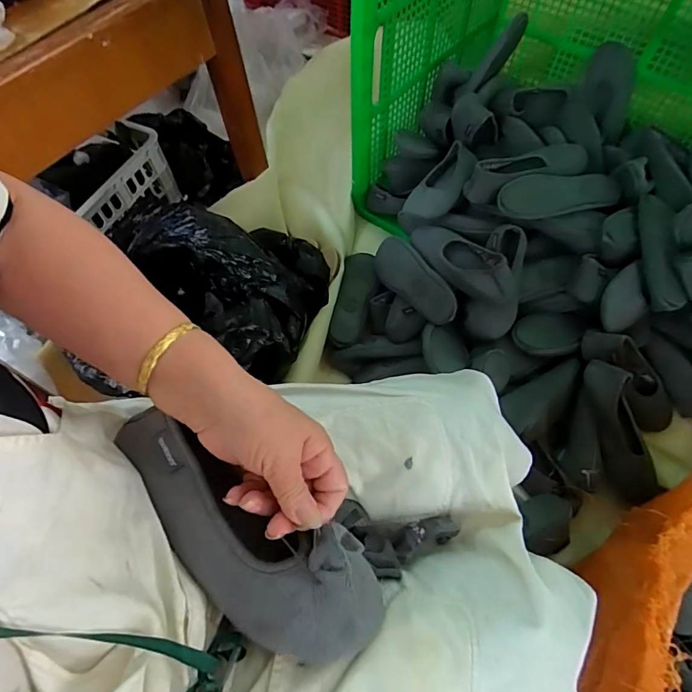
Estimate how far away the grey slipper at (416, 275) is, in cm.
87.1
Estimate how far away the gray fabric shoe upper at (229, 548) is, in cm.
31.1
